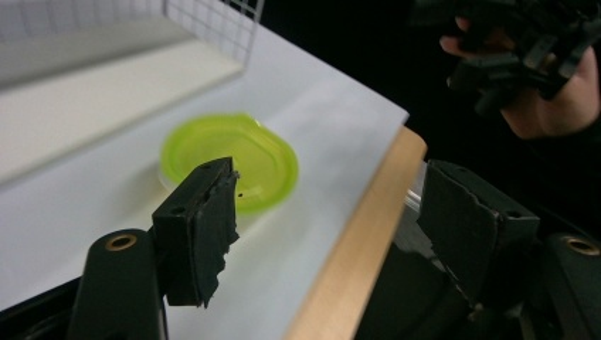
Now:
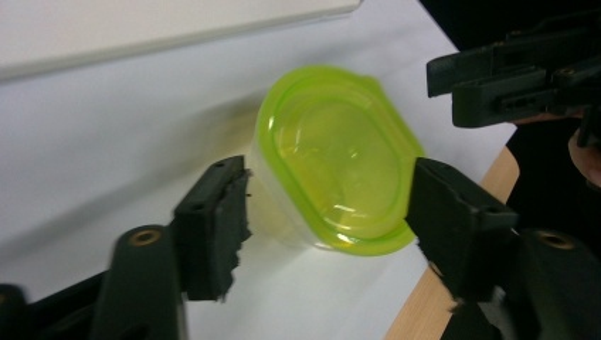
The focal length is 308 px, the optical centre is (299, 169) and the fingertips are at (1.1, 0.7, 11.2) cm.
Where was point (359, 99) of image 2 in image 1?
[234, 129]
